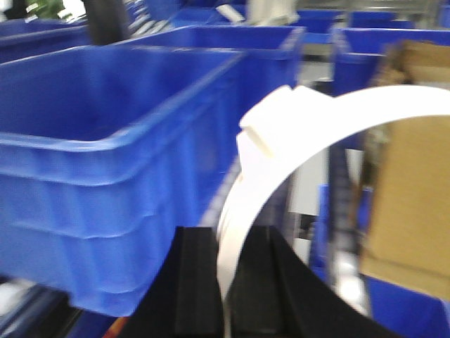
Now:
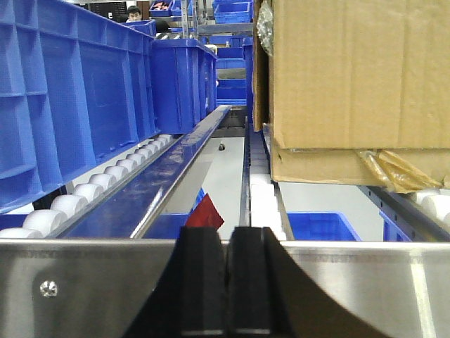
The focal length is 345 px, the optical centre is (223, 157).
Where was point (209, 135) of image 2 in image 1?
hidden
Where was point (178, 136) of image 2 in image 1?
hidden
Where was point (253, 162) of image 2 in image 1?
[340, 229]
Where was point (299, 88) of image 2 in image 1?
[404, 214]
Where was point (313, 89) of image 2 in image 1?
[419, 217]
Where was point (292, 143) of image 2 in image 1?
[386, 256]
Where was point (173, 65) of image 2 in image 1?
[267, 78]
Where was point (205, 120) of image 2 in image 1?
hidden
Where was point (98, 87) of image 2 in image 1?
[202, 146]
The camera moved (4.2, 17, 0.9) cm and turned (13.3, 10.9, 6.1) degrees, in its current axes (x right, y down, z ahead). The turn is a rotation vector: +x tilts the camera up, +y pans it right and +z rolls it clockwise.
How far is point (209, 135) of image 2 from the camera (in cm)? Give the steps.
Same point in image 1: hidden, so can't triangulate
Estimated depth ≈ 64.6 cm
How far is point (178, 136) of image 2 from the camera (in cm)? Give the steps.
Same point in image 1: hidden, so can't triangulate
Estimated depth ≈ 67.4 cm
